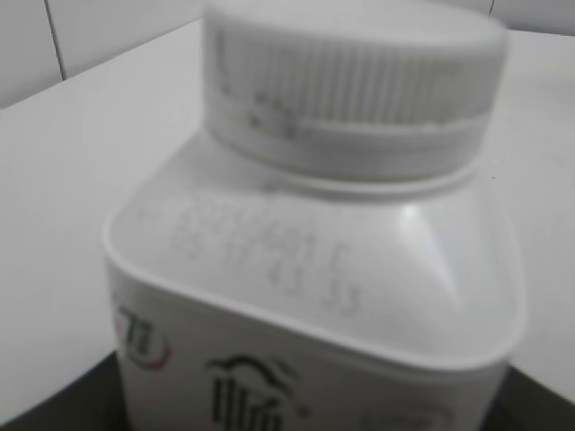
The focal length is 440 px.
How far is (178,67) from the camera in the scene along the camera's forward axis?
0.417 metres

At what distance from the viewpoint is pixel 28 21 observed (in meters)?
0.335

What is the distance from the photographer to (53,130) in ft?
1.014

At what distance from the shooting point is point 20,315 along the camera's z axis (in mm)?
178

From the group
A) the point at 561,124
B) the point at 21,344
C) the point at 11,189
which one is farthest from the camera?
the point at 561,124

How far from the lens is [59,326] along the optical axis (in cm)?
17.5

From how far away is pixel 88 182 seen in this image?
0.257 metres

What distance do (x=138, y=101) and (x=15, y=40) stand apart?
94mm

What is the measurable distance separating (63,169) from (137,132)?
0.059m

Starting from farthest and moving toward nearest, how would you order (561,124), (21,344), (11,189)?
(561,124) → (11,189) → (21,344)

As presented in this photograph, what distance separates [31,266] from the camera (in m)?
0.202

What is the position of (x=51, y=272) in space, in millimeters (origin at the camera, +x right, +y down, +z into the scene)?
(-105, 32, 199)

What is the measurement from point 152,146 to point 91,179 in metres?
0.048

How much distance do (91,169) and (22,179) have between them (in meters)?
0.037

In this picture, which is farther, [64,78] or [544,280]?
[64,78]

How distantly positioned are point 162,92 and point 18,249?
0.197 m

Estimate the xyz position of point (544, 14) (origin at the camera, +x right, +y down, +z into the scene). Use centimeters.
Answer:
(34.6, -25.1, 60.0)

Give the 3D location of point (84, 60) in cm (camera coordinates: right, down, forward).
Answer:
(-17.9, -12.4, 39.4)

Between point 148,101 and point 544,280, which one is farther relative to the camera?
point 148,101

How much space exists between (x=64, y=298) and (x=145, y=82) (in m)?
0.249

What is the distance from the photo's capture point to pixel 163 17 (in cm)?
48.9

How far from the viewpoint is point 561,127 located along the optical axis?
1.129 ft

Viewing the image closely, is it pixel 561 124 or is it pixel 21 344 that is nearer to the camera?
pixel 21 344
